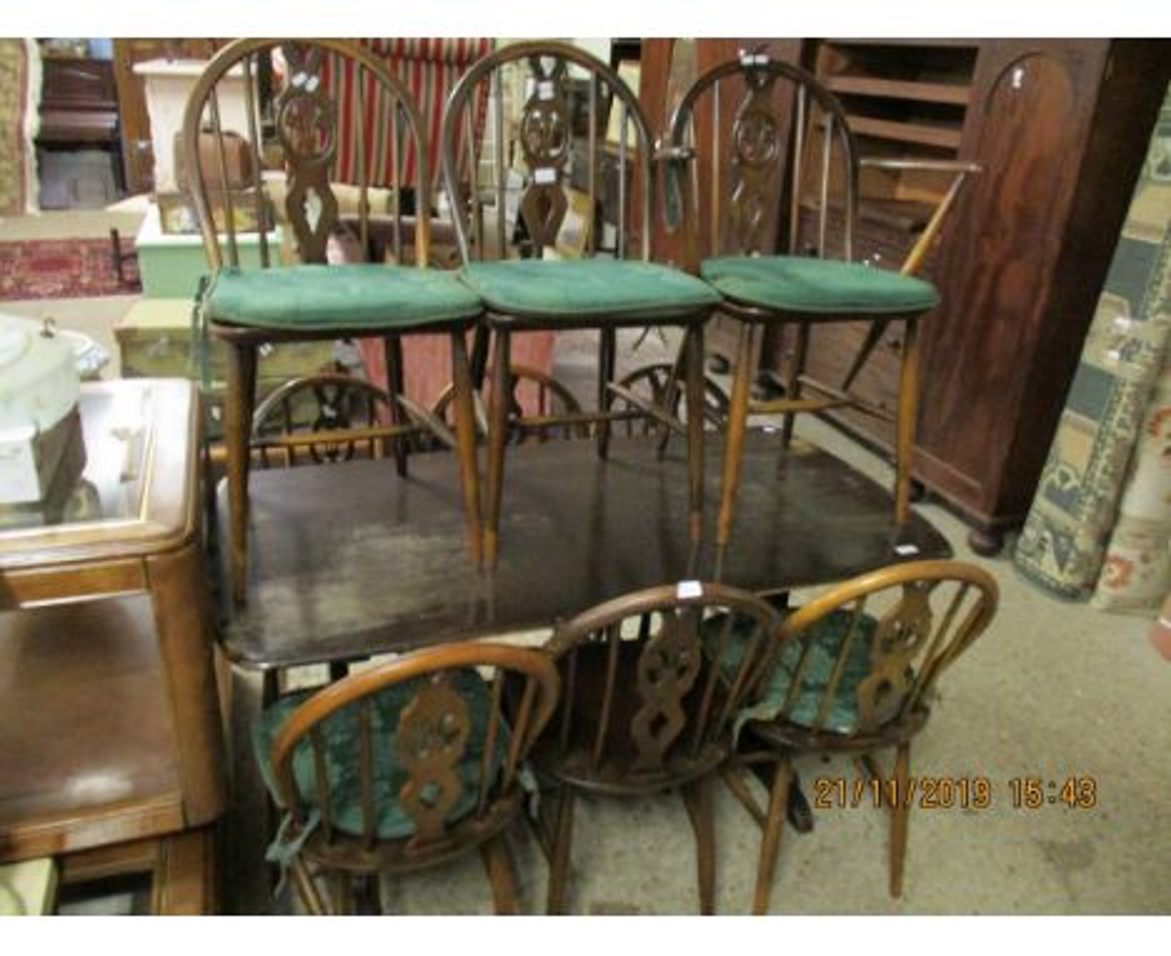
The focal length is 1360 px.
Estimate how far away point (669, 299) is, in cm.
202.2
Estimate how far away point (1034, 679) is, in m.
2.79
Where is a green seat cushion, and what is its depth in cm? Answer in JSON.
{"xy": [339, 299], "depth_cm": 187.9}
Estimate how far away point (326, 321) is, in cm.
185.4
